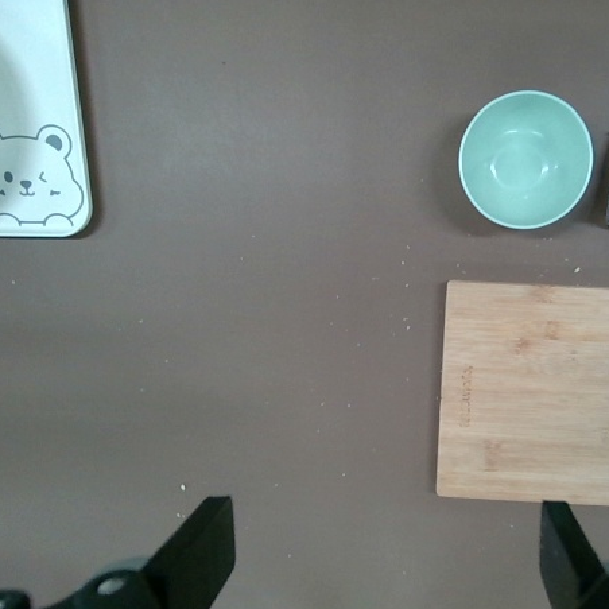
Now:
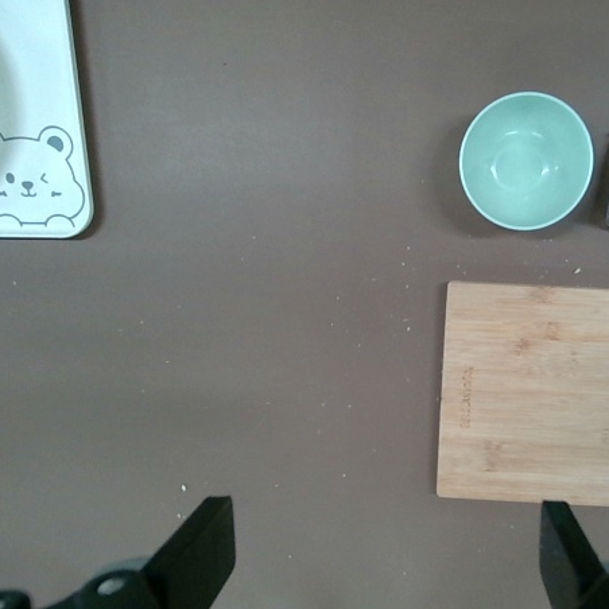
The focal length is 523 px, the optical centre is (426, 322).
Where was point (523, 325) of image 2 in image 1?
[523, 324]
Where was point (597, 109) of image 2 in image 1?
[597, 108]
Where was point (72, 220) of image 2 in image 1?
[70, 219]
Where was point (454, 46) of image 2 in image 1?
[454, 45]
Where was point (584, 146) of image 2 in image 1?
[583, 144]
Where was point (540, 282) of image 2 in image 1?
[540, 281]
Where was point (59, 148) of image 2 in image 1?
[58, 147]
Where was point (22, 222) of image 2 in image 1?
[20, 221]
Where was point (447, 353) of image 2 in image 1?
[447, 352]
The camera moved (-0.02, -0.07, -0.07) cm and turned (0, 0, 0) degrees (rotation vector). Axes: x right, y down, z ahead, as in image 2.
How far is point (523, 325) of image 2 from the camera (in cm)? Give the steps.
Same point in image 1: (523, 324)
Lens distortion: small
With the camera's turn undone = (523, 324) rotated by (0, 0, 0) degrees = (523, 324)
Parallax in y = 324 - 325 = -1 px, too small to triangulate
Depth by eye ≈ 53.2 cm
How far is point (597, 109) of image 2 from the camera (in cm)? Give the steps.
Same point in image 1: (597, 108)
Lens distortion: small
With the camera's turn undone = (597, 108) rotated by (0, 0, 0) degrees = (597, 108)
Parallax in y = 108 - 109 = -1 px, too small to triangulate
Depth by eye ≈ 50.3 cm
